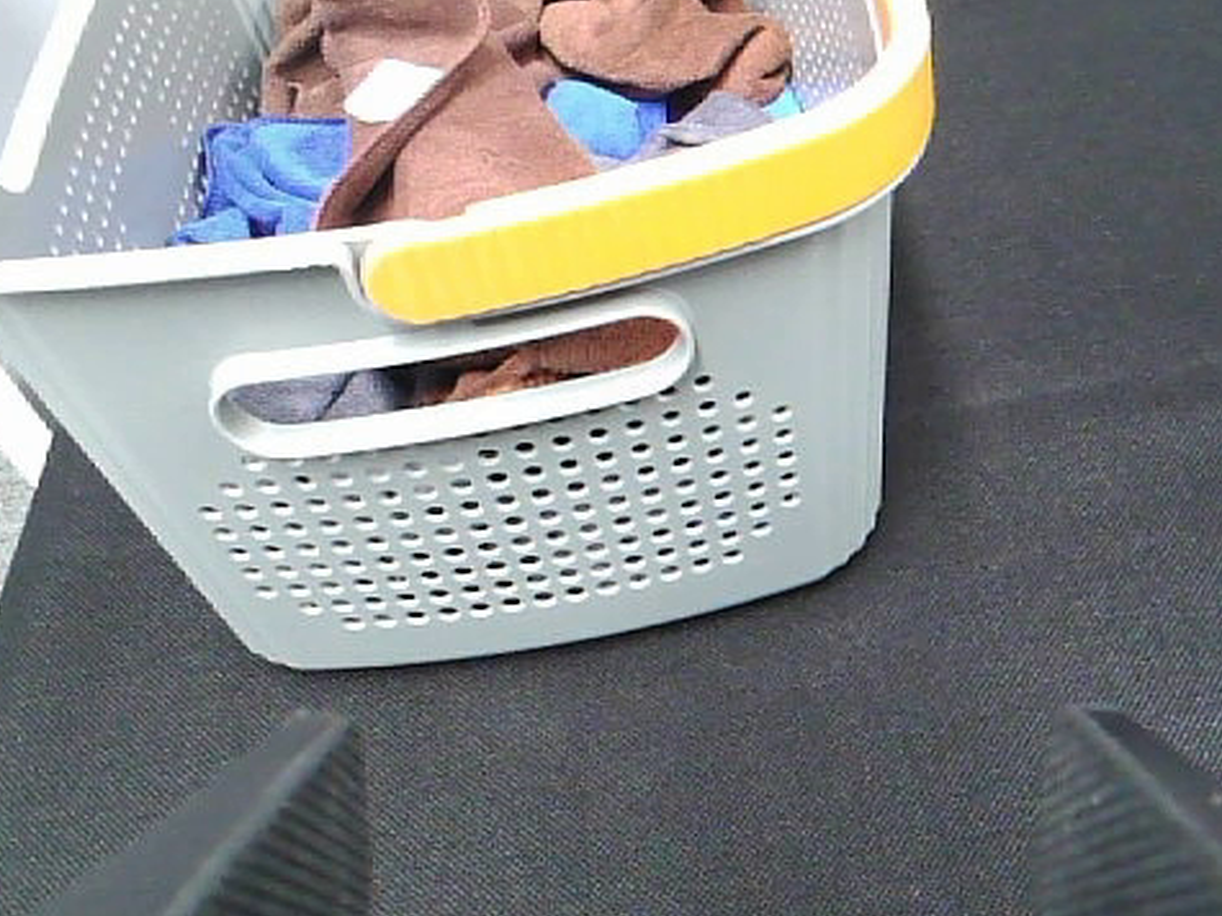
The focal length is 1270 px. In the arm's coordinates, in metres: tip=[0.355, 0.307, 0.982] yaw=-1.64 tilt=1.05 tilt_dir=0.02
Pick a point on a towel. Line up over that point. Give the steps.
Towel: at (484, 140)
Going straight down, the gripper lands: below the picture
Gap right in the picture ≈ -0.092 m
Gap up in the picture ≈ 0.319 m
Picture right, in the arm's axes = (cos(yaw), sin(yaw)) = (cos(-1.64), sin(-1.64)) = (-0.069, -0.998)
Picture up, in the arm's axes = (-sin(yaw), cos(yaw)) = (0.998, -0.069)
Move = gap right · picture right + gap up · picture up = -0.092 · (-0.069, -0.998) + 0.319 · (0.998, -0.069) = (0.325, 0.070) m
New position = tip + move = (0.355, 0.307) + (0.325, 0.070) = (0.680, 0.377) m
Length of the move = √(0.325² + 0.070²) = 0.332 m
Lined up already (within 0.02 m)? 0.332 ≥ 0.02, so no
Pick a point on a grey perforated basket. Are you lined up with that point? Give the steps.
Grey perforated basket: at (549, 513)
Going straight down, the gripper lands: below the picture
Gap right in the picture ≈ -0.061 m
Gap up in the picture ≈ 0.164 m
Picture right, in the arm's axes = (cos(yaw), sin(yaw)) = (cos(-1.64), sin(-1.64)) = (-0.069, -0.998)
Picture up, in the arm's axes = (-sin(yaw), cos(yaw)) = (0.998, -0.069)
Move = gap right · picture right + gap up · picture up = -0.061 · (-0.069, -0.998) + 0.164 · (0.998, -0.069) = (0.168, 0.050) m
New position = tip + move = (0.355, 0.307) + (0.168, 0.050) = (0.523, 0.357) m
Length of the move = √(0.168² + 0.050²) = 0.175 m
Lined up (within 0.02 m)? 0.175 ≥ 0.02, so no
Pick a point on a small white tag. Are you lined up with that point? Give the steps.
Small white tag: at (387, 88)
Going straight down, the gripper lands: below the picture
Gap right in the picture ≈ -0.131 m
Gap up in the picture ≈ 0.350 m
Picture right, in the arm's axes = (cos(yaw), sin(yaw)) = (cos(-1.64), sin(-1.64)) = (-0.069, -0.998)
Picture up, in the arm's axes = (-sin(yaw), cos(yaw)) = (0.998, -0.069)
Move = gap right · picture right + gap up · picture up = -0.131 · (-0.069, -0.998) + 0.350 · (0.998, -0.069) = (0.358, 0.107) m
New position = tip + move = (0.355, 0.307) + (0.358, 0.107) = (0.713, 0.414) m
Length of the move = √(0.358² + 0.107²) = 0.374 m
Lined up (within 0.02 m)? 0.374 ≥ 0.02, so no
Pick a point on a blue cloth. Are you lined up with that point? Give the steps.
Blue cloth: at (263, 168)
Going straight down, the gripper lands: below the picture
Gap right in the picture ≈ -0.189 m
Gap up in the picture ≈ 0.349 m
Picture right, in the arm's axes = (cos(yaw), sin(yaw)) = (cos(-1.64), sin(-1.64)) = (-0.069, -0.998)
Picture up, in the arm's axes = (-sin(yaw), cos(yaw)) = (0.998, -0.069)
Move = gap right · picture right + gap up · picture up = -0.189 · (-0.069, -0.998) + 0.349 · (0.998, -0.069) = (0.361, 0.165) m
New position = tip + move = (0.355, 0.307) + (0.361, 0.165) = (0.716, 0.472) m
Length of the move = √(0.361² + 0.165²) = 0.397 m
Lined up (within 0.02 m)? 0.397 ≥ 0.02, so no
